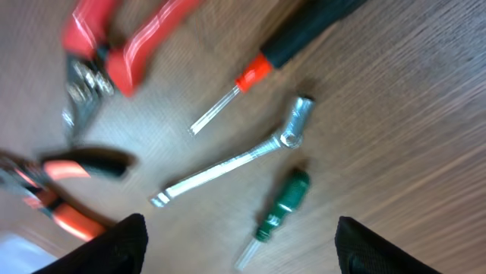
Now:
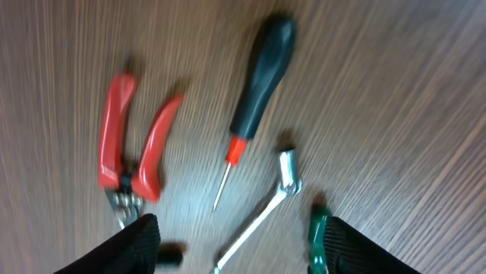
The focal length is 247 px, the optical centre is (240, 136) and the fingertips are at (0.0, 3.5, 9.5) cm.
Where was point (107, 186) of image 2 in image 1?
[72, 49]
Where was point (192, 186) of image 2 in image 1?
[178, 98]
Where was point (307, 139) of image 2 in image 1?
[328, 98]
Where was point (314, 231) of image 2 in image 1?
[284, 194]
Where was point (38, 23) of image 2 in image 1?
out of view
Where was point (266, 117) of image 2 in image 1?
[301, 55]
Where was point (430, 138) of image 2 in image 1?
[431, 146]
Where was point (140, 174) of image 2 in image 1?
[126, 53]
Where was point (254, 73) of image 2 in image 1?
out of view
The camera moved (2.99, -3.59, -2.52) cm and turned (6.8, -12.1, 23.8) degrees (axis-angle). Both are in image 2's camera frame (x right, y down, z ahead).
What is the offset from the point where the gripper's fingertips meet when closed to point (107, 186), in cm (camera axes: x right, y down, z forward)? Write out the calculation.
Match in image 1: (72, 49)
Lens distortion: small
With the camera's turn undone = (72, 49) rotated by (-6.8, 12.1, -23.8) degrees = (129, 143)
Disparity in y = 143 − 186 = -43 px
Pixels from centre = 143 − 136 = 7 px
Depth = (focal length × move down − pixels from centre × move ahead) ÷ disparity = (247 × (-3.59) − 7 × (-2.52)) ÷ (-43) = (-886.73 − (-17.64)) ÷ (-43) = -869.09 ÷ (-43) = 20.2 cm
Right of the camera = (x − centre x) × depth ÷ focal length = (107 − 240) × 20.2 ÷ 247 = -10.9 cm
Down from the camera = (y − centre y) × depth ÷ focal length = (186 − 136) × 20.2 ÷ 247 = 4.1 cm
From the fingertips = (right, down, depth) − fingertips = (-10.9, 4.1, 20.2) − (0.0, 3.5, 9.5) = (-10.9, 0.6, 10.7) cm
Between the fingers? no
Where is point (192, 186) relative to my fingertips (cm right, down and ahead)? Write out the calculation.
Match in image 1: (178, 98)
Lens distortion: small
With the camera's turn undone = (178, 98) rotated by (-6.8, 12.1, -23.8) degrees = (227, 144)
Disparity in y = 144 − 186 = -42 px
Pixels from centre = 144 − 136 = 8 px
Depth = (focal length × move down − pixels from centre × move ahead) ÷ disparity = (247 × (-3.59) − 8 × (-2.52)) ÷ (-42) = (-886.73 − (-20.16)) ÷ (-42) = -866.57 ÷ (-42) = 20.6 cm
Right of the camera = (x − centre x) × depth ÷ focal length = (192 − 240) × 20.6 ÷ 247 = -4.0 cm
Down from the camera = (y − centre y) × depth ÷ focal length = (186 − 136) × 20.6 ÷ 247 = 4.2 cm
From the fingertips = (right, down, depth) − fingertips = (-4.0, 4.2, 20.6) − (0.0, 3.5, 9.5) = (-4.0, 0.7, 11.1) cm
Between the fingers? no
